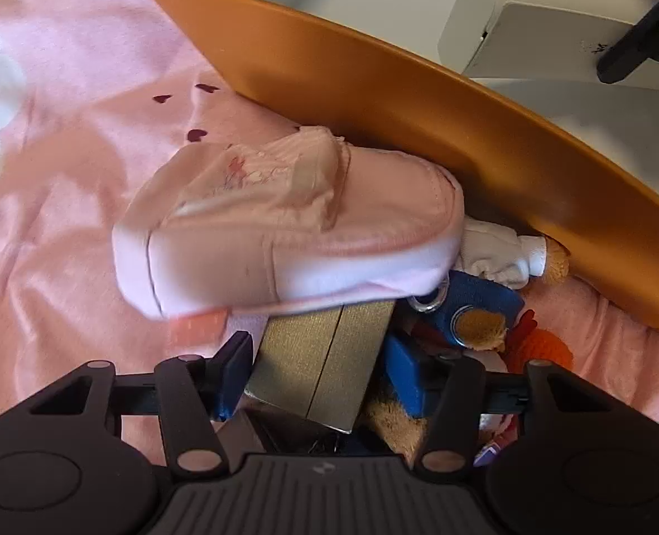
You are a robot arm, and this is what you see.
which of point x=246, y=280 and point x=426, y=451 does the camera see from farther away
Point x=246, y=280.
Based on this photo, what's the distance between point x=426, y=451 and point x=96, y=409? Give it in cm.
6.4 cm.
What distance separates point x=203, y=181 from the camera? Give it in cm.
13.1 cm.
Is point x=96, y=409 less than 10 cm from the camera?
Yes.
